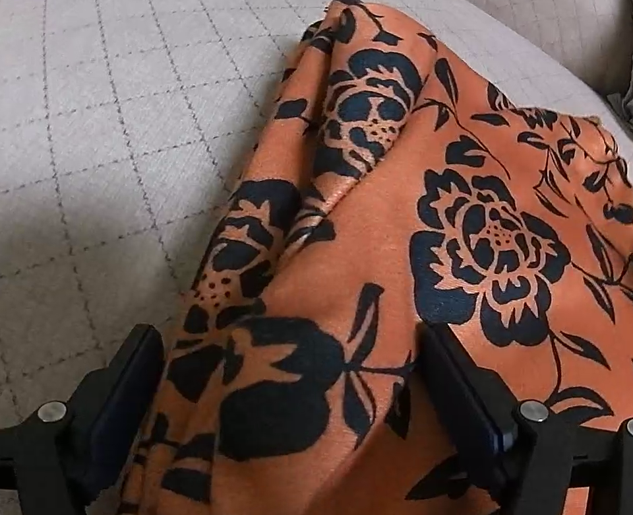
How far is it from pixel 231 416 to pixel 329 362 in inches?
0.97

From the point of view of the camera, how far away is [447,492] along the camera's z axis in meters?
0.085

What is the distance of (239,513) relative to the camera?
0.072m

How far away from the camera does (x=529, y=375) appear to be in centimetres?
12.0

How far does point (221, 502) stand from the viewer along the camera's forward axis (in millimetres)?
73

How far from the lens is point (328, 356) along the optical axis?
0.292ft

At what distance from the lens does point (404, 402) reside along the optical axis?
0.330 ft

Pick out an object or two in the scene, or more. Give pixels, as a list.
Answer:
- orange floral cloth (427,270)

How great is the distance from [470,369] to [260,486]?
0.182ft

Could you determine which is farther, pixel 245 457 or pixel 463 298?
pixel 463 298

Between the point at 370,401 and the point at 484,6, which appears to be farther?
the point at 484,6

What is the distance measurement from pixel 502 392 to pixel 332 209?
6.7 cm

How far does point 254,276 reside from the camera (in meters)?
0.118

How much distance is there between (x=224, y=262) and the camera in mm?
118

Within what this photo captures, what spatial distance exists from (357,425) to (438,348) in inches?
1.19

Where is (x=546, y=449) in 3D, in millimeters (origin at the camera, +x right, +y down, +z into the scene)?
(46, 39, 65)

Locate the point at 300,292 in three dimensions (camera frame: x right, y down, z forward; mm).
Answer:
(-4, 8, 97)

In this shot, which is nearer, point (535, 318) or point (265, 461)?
point (265, 461)
